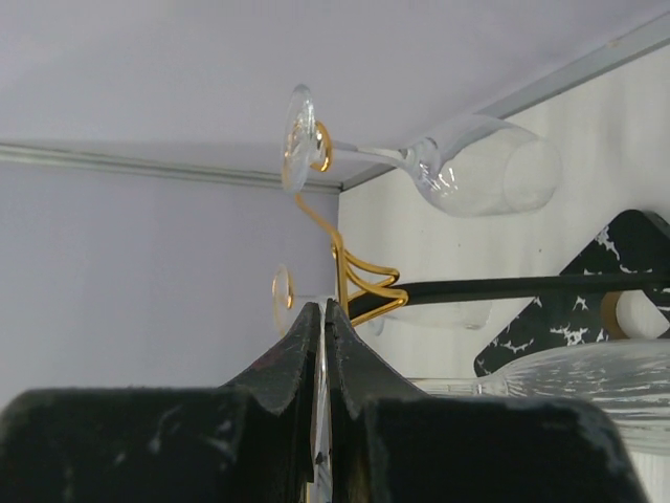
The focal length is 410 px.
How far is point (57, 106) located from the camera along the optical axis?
0.639 m

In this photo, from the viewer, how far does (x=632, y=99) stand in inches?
13.74

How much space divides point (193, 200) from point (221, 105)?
438 millimetres

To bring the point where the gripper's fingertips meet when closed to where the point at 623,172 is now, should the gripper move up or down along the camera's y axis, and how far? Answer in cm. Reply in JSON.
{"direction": "up", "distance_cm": 9.2}

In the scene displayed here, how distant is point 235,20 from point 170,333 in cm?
77.6

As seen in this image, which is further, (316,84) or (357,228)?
(357,228)

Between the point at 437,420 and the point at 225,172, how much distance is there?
40.47 inches

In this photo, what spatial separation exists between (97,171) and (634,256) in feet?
3.301

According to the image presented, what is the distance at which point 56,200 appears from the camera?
2.955 feet

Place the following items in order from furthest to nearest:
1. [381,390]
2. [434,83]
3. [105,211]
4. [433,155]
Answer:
[105,211] > [434,83] > [433,155] > [381,390]

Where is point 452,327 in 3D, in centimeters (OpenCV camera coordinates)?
(16.7, 10.2, 57.9)

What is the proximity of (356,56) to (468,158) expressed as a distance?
9.10 inches

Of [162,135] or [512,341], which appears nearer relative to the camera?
[512,341]

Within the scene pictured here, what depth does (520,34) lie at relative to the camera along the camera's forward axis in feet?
1.280

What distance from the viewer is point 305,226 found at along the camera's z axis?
1090 millimetres

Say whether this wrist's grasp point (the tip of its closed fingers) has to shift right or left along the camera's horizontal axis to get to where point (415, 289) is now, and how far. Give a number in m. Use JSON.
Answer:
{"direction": "right", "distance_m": 0.049}

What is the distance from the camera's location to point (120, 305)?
94.3 centimetres

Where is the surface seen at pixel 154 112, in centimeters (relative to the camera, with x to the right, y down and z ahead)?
(-28.8, -22.7, 65.1)

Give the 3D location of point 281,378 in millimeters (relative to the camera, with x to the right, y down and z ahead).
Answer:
(-11, 24, 81)

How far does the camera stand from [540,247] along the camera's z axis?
43.6 cm

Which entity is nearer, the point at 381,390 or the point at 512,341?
the point at 381,390

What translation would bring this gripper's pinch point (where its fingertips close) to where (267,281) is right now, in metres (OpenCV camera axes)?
(-0.170, 0.048, 0.908)

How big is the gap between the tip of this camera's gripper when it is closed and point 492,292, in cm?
13.9

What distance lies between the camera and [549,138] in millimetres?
433

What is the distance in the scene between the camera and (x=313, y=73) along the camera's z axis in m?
0.494

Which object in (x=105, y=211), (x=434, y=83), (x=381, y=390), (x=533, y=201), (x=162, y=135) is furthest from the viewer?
(x=105, y=211)

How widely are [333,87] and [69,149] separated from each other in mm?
668
